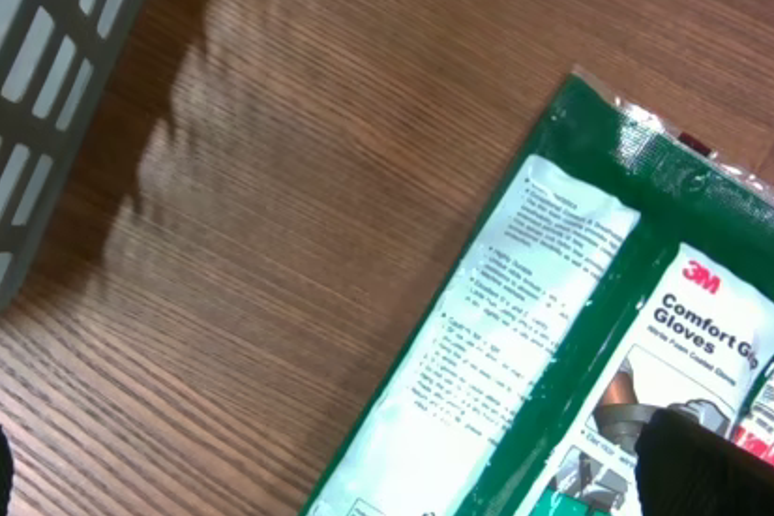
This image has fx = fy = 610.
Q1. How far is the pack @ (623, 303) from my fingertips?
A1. The fingertips are 191 mm from the pack @ (623, 303).

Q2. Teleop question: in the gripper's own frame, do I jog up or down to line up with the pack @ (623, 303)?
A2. In the tool frame, pointing straight at the pack @ (623, 303) requires the gripper to move down.

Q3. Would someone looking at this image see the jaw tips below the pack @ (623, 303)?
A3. Yes.

